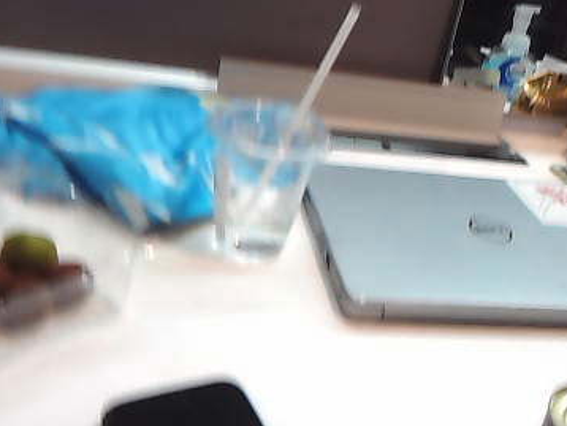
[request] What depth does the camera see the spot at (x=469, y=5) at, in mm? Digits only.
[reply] 859
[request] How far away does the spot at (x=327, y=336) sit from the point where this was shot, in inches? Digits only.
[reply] 19.9
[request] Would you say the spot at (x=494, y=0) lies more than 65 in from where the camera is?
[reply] Nope
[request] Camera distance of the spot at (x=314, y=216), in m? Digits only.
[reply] 0.622
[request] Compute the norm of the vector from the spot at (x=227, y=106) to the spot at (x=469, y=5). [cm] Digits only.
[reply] 44.0
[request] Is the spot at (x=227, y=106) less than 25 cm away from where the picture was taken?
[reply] Nope
